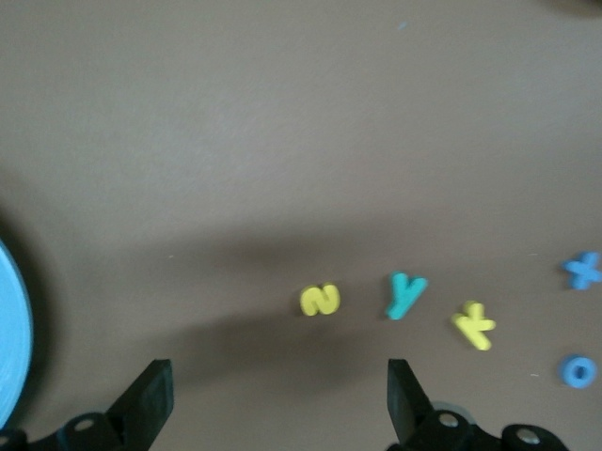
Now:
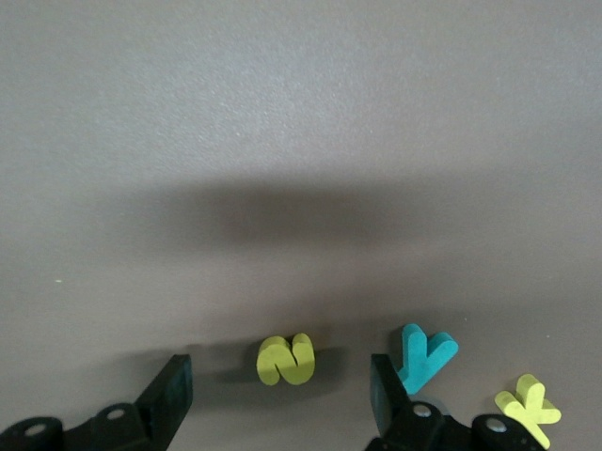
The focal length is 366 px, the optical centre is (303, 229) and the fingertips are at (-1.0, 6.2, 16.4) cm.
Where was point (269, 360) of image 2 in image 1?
[309, 299]
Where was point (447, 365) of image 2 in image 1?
[420, 293]
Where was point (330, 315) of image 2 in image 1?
[346, 267]
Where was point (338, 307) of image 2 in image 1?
[350, 262]
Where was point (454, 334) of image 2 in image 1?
[424, 275]
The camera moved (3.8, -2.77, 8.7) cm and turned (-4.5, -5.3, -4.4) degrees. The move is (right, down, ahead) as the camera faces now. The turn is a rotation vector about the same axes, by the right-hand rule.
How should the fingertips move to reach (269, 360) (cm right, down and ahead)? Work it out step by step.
Same point in image 1: (309, 299)
Lens distortion: small
With the camera's turn undone = (309, 299) rotated by (4.5, 5.3, 4.4) degrees = (338, 271)
Shift in y = 271 - 360 = -89 px
Pixels from centre = 271 - 229 = 42 px
Depth = (focal length · move down - pixels from centre · move ahead) / shift = (366 · (-2.77) - 42 · 8.7) / (-89) = (-1013.82 - 365.4) / (-89) = -1379.22 / (-89) = 15.5 cm
Right of the camera = (x - centre x) · depth / focal length = (269 - 303) · 15.5 / 366 = -1.4 cm
Down from the camera = (y - centre y) · depth / focal length = (360 - 229) · 15.5 / 366 = 5.5 cm
Offset = (right, down, depth) - fingertips = (-1.4, 5.5, 15.5) - (-1.0, 6.2, 16.4) = (-0.4, -0.7, -0.9) cm
Between the fingers? yes
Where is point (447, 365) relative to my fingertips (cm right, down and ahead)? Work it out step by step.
Same point in image 1: (420, 293)
Lens distortion: small
With the camera's turn undone = (420, 293) rotated by (4.5, 5.3, 4.4) degrees = (453, 276)
Shift in y = 276 - 365 = -89 px
Pixels from centre = 276 - 229 = 47 px
Depth = (focal length · move down - pixels from centre · move ahead) / shift = (366 · (-2.77) - 47 · 8.7) / (-89) = (-1013.82 - 408.9) / (-89) = -1422.72 / (-89) = 16.0 cm
Right of the camera = (x - centre x) · depth / focal length = (447 - 303) · 16.0 / 366 = 6.3 cm
Down from the camera = (y - centre y) · depth / focal length = (365 - 229) · 16.0 / 366 = 5.9 cm
Offset = (right, down, depth) - fingertips = (6.3, 5.9, 16.0) - (-1.0, 6.2, 16.4) = (7.3, -0.3, -0.4) cm
Between the fingers? no
